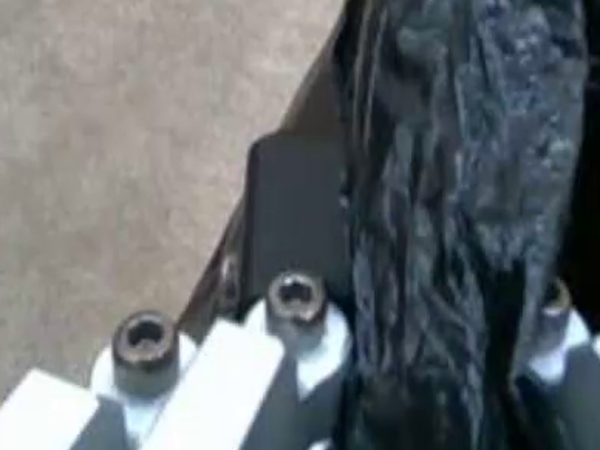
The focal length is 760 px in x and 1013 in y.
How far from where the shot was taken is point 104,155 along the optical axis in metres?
0.518

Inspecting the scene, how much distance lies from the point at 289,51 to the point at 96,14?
0.521ft

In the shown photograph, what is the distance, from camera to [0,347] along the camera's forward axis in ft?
1.426

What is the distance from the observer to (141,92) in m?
0.554

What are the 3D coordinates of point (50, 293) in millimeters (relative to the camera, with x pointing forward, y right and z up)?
(459, -150, -30)

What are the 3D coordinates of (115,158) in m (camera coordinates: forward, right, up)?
(0.520, -0.128, 0.035)

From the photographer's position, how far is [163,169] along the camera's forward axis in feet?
1.735

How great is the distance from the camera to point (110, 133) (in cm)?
52.9

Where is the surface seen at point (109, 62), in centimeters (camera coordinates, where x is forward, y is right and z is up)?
(55.8, -14.3, 9.2)

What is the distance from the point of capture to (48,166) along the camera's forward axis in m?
0.500

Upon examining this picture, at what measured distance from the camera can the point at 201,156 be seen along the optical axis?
0.545 meters

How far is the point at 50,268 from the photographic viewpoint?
46.7 cm

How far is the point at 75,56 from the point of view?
54.9 centimetres
